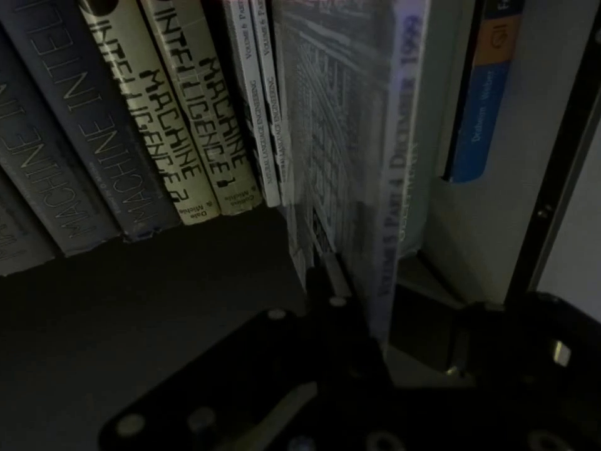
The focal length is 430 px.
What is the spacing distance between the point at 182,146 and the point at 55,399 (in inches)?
8.48

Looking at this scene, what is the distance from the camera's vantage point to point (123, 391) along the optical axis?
311mm

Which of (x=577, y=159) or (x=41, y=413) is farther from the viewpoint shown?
(x=41, y=413)

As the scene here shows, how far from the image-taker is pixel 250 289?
0.385 m

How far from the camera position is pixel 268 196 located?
29.2cm

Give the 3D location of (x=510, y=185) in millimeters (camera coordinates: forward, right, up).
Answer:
(274, 129, 25)

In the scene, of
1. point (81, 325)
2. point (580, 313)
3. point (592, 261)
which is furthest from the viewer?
point (81, 325)

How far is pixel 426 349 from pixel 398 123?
7.5 cm

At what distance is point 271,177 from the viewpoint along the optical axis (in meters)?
0.284

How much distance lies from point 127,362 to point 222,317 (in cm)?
8.3

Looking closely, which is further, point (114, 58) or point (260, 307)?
point (260, 307)

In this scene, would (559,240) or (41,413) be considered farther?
(41,413)

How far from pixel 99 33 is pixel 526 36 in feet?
0.732

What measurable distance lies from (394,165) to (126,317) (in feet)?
1.098

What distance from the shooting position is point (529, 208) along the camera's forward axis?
264mm

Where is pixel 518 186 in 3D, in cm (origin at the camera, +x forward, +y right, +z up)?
(26.8, 13.1, 2.3)

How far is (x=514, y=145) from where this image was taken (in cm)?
26.4

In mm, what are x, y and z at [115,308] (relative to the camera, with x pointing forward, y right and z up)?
(377, -167, -75)

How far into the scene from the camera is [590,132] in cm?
21.6

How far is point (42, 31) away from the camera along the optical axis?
0.667 feet

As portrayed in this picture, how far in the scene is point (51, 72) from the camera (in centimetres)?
21.4

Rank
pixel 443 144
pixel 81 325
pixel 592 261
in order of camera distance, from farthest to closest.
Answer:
pixel 81 325 → pixel 443 144 → pixel 592 261

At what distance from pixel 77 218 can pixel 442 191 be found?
0.882ft
